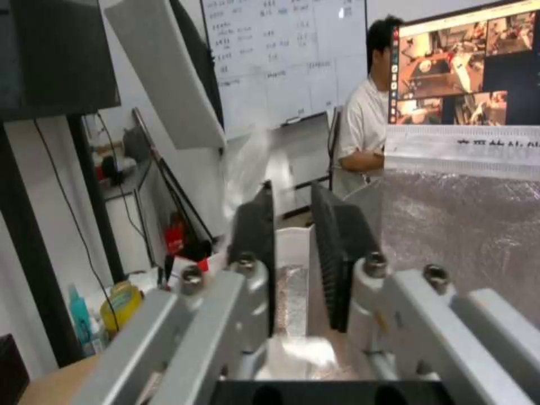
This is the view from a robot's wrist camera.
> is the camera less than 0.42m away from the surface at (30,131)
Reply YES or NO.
NO.
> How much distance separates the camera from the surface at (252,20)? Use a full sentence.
Relative to the camera, the surface at (252,20) sits at a depth of 2.42m.
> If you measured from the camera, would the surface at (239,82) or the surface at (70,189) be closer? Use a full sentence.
Between the surface at (239,82) and the surface at (70,189), the one more in the foreground is the surface at (70,189).
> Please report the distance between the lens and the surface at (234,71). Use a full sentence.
Relative to the camera, the surface at (234,71) sits at a depth of 2.48m.
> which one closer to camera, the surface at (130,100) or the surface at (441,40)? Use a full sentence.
From the camera's viewpoint, the closer of the surface at (130,100) and the surface at (441,40) is the surface at (441,40).
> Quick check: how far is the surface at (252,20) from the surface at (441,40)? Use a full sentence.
The real-world distance between the surface at (252,20) and the surface at (441,40) is approximately 1.73m.
